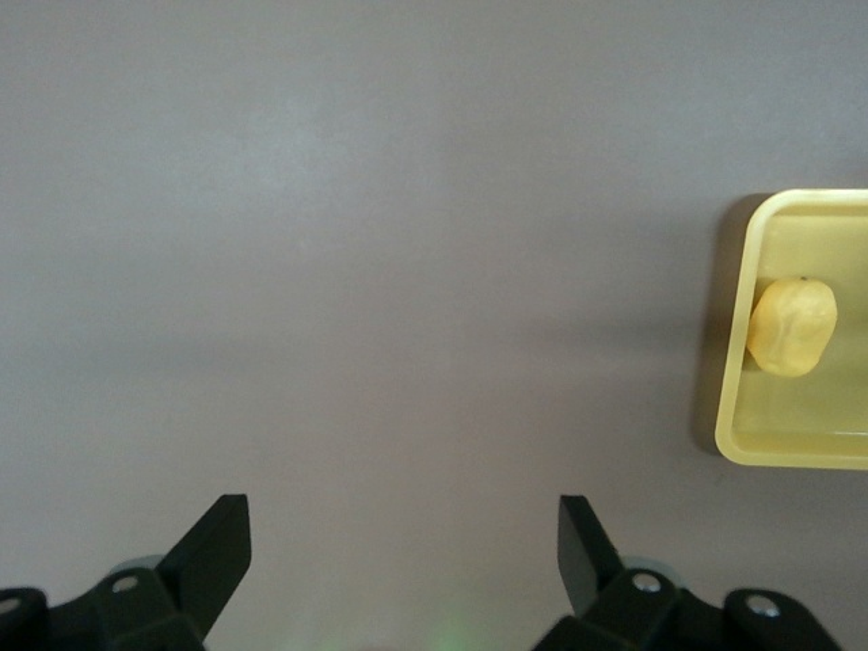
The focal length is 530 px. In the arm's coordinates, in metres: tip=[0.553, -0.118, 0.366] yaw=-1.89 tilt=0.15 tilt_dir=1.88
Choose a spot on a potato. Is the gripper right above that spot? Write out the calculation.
Potato: at (791, 327)
Spot straight below the gripper: (473, 328)
Offset right in the image ≈ 0.274 m
Offset up in the image ≈ 0.009 m
Image right, in the arm's axes = (cos(yaw), sin(yaw)) = (cos(-1.89), sin(-1.89)) = (-0.314, -0.949)
Image up, in the arm's axes = (-sin(yaw), cos(yaw)) = (0.949, -0.314)
Move = offset right × image right + offset up × image up = 0.274 × (-0.314, -0.949) + 0.009 × (0.949, -0.314) = (-0.077, -0.263) m
Target = tip + move = (0.553, -0.118) + (-0.077, -0.263) = (0.476, -0.381) m
Distance to move = √((-0.077)² + (-0.263)²) = 0.274 m
Lined up (within 0.02 m)? 0.274 ≥ 0.02, so no
